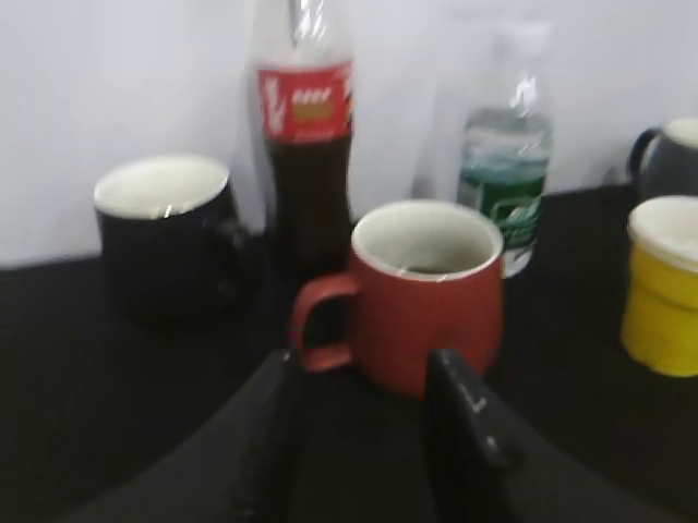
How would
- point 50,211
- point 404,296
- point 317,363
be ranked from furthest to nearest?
point 50,211 > point 317,363 > point 404,296

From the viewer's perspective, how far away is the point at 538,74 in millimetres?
345

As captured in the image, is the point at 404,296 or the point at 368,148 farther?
the point at 368,148

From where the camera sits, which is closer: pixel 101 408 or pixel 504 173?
pixel 101 408

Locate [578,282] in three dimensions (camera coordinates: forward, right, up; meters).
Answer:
(0.384, 0.163, -0.028)

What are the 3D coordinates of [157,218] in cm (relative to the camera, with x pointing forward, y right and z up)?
(31.1, -11.1, 1.4)

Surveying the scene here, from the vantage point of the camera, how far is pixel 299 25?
1.070ft

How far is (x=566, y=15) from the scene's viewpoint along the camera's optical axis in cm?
43.9

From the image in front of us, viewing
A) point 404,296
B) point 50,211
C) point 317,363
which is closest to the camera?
point 404,296

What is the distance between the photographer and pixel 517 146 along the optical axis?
34.7cm

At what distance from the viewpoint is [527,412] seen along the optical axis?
28.2 cm

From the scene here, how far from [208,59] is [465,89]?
204 mm

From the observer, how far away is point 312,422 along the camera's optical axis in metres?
0.279

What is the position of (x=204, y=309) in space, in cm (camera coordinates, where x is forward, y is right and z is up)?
(34.1, -9.2, -4.2)

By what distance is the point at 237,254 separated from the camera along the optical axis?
1.025ft

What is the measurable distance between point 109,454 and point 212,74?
0.260 m

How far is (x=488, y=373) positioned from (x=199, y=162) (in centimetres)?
23.5

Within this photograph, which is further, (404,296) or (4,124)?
(4,124)

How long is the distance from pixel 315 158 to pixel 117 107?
15.7 centimetres

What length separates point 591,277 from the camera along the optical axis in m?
0.389

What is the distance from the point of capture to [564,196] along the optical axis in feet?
1.661

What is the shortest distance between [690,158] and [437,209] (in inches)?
8.80

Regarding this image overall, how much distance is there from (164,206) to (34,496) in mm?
193
